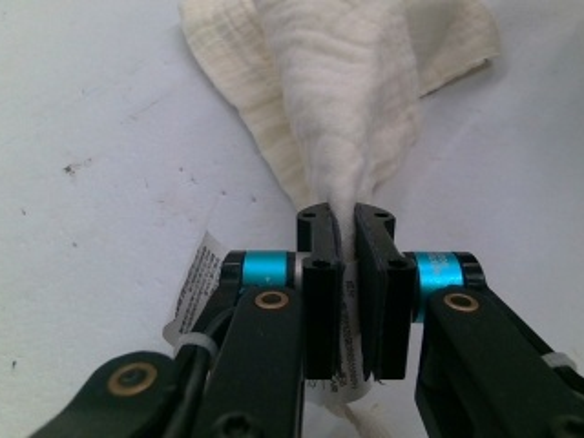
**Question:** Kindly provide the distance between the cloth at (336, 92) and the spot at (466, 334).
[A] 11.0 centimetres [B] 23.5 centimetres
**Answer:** A

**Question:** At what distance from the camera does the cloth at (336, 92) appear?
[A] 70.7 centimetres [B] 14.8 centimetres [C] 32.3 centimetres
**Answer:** B

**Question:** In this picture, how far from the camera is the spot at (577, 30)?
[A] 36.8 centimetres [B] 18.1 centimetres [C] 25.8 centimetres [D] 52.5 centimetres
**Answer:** C

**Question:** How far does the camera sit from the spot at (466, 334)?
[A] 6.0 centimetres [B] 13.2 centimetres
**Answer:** A

